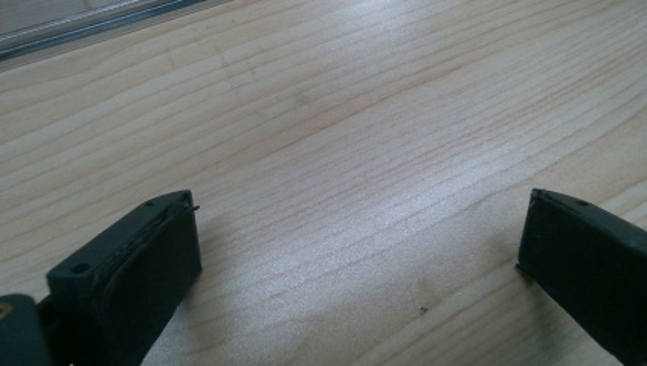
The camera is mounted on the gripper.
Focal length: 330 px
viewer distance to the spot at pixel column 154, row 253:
6.6 cm
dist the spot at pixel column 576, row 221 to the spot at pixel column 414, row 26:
10.3 cm
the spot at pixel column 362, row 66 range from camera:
13.0 cm
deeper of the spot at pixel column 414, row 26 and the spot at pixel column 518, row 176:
The spot at pixel column 414, row 26
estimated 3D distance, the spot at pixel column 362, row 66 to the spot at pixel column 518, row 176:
6.9 cm
